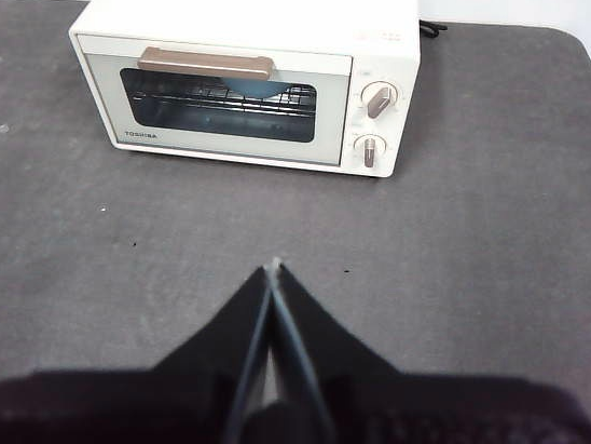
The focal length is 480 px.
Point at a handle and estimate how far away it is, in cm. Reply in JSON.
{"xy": [156, 59], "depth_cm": 48.6}
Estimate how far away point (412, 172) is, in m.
0.637
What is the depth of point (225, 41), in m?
0.483
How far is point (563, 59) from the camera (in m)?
0.792
